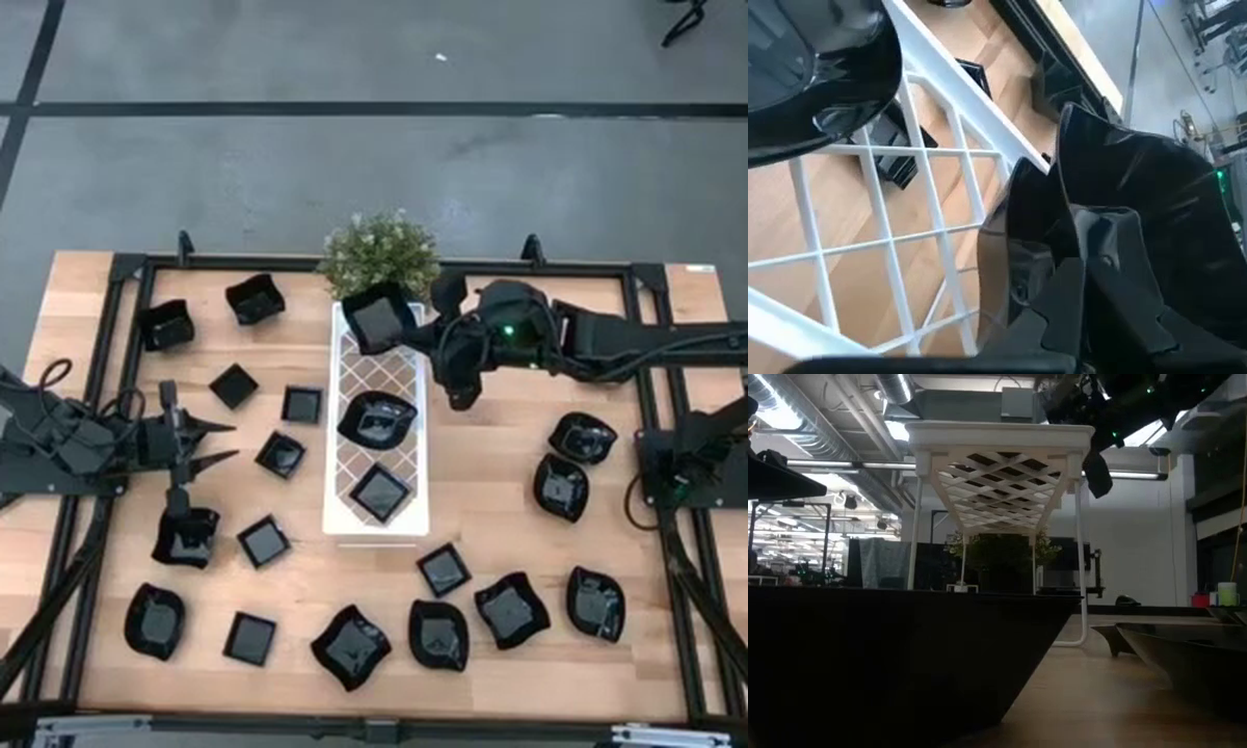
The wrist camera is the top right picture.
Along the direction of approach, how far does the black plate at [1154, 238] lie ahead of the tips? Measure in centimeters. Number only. 5.4
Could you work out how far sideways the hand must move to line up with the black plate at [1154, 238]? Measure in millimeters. right by 38
